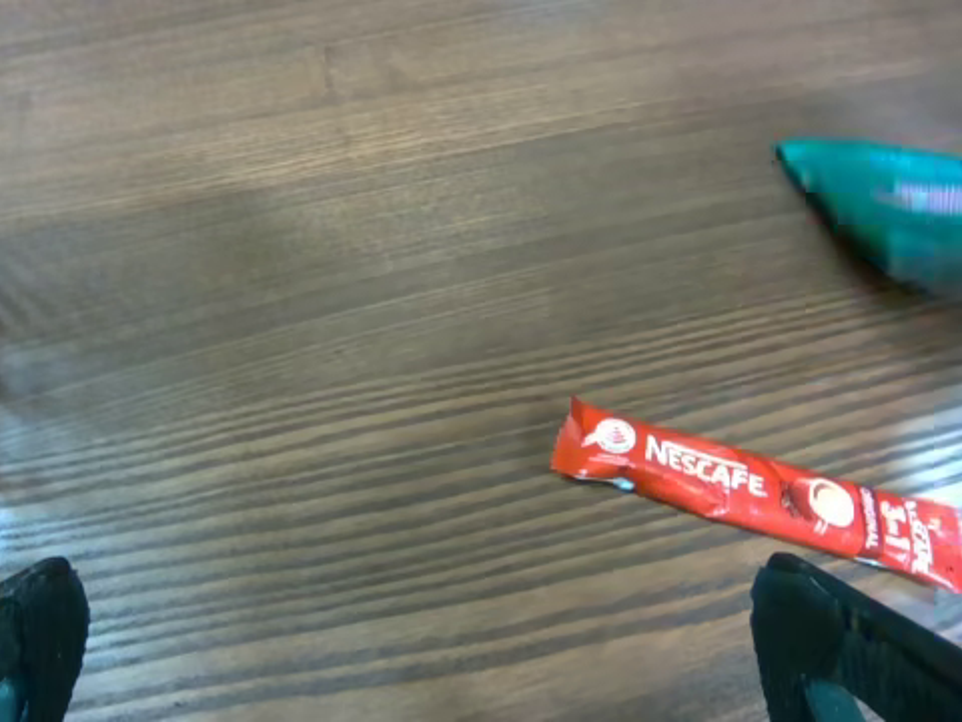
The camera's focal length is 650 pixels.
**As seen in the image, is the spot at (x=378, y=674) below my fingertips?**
Yes

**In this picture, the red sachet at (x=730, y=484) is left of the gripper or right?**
Right

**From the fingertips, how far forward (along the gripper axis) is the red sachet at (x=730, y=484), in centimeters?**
12.9cm

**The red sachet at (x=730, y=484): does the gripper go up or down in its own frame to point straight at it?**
Down

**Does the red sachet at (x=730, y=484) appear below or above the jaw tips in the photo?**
Above

